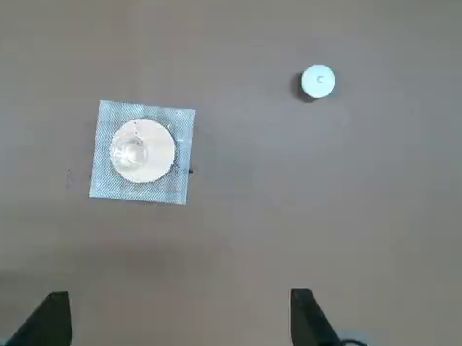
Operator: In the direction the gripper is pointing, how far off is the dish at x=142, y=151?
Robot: roughly 32.9 centimeters
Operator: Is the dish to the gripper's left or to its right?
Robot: left
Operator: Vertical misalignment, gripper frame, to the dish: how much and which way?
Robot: 2.9 centimeters up
